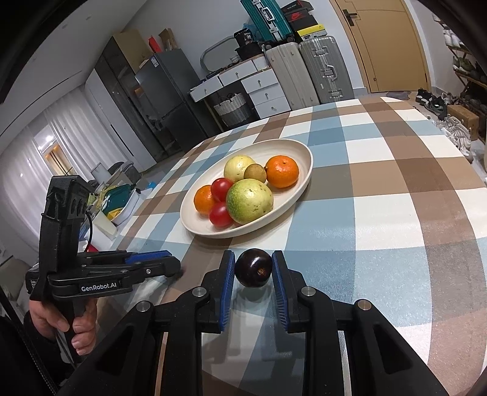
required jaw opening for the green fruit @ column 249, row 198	0.05 meters.
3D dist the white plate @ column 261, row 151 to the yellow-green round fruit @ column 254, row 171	0.12 meters.
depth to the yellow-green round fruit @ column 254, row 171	0.20 meters.
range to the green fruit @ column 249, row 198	0.17 meters.
